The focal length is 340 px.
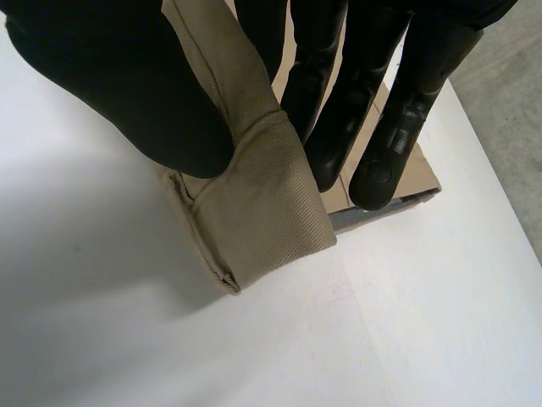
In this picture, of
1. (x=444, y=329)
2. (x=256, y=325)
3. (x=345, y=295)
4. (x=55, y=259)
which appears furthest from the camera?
(x=444, y=329)

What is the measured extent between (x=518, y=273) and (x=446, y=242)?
0.225 m

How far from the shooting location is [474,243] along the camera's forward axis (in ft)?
1.481

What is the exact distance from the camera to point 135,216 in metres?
0.182

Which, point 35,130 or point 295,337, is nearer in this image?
point 35,130

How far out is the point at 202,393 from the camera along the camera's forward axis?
0.170 metres

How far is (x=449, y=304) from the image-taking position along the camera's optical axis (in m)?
0.352

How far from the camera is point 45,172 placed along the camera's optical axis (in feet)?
0.537

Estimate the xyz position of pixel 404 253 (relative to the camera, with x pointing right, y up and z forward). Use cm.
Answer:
(13.6, -5.2, 33.1)

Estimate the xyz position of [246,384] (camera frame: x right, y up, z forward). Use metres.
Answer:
(-0.012, -0.102, 0.185)

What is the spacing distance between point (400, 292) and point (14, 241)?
0.290 metres

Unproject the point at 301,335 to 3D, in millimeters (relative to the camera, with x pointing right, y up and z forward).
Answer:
(22, -88, 219)

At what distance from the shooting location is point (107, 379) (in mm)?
149

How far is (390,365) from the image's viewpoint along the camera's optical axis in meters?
0.261

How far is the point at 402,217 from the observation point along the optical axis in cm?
35.5

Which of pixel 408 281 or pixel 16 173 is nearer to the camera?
pixel 16 173

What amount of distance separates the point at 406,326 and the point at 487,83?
571 millimetres

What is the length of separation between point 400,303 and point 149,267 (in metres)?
0.226

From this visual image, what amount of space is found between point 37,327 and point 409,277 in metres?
0.296

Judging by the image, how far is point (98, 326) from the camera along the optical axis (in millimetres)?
155

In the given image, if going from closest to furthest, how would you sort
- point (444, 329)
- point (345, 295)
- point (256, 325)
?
point (256, 325) < point (345, 295) < point (444, 329)

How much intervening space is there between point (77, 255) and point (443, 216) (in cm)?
40.6

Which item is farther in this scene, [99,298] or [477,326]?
[477,326]
